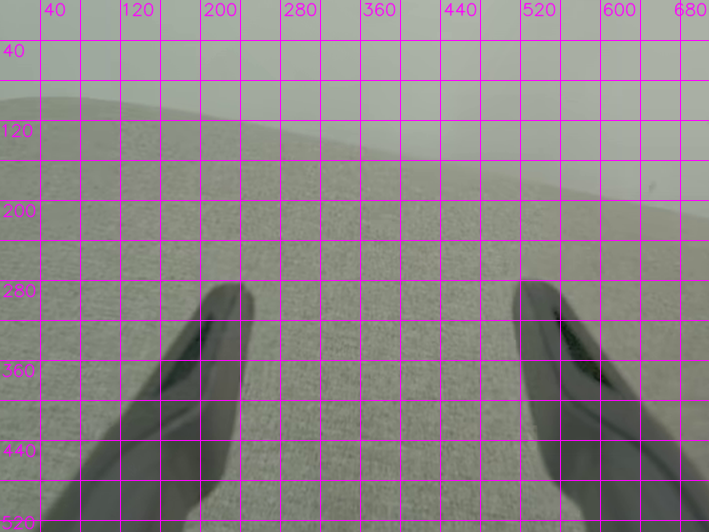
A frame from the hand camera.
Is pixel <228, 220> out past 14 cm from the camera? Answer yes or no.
Yes
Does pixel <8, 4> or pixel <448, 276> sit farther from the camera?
pixel <8, 4>
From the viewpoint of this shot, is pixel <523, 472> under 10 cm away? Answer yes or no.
No
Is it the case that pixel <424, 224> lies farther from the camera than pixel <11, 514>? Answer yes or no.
Yes
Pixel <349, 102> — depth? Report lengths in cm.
63.7
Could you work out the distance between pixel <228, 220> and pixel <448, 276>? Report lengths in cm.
10.1
